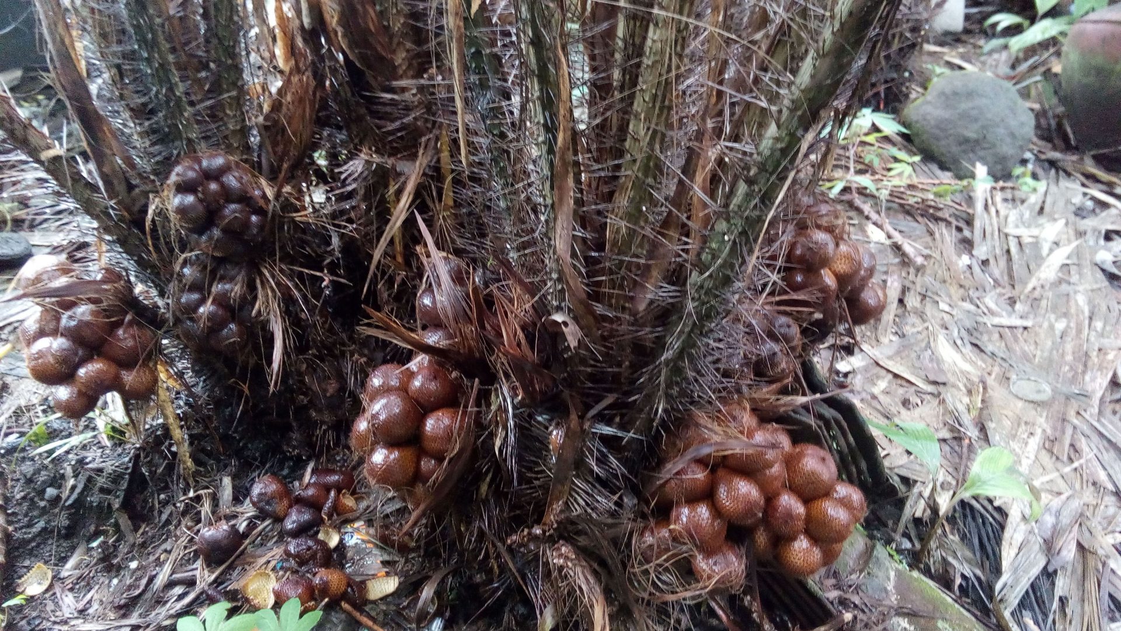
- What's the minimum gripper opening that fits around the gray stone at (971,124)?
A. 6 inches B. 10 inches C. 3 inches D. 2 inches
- B
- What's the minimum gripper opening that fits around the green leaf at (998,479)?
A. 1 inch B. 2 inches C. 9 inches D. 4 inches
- B
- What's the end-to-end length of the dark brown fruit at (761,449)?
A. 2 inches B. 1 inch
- A
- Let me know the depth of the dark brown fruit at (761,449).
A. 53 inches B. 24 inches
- B
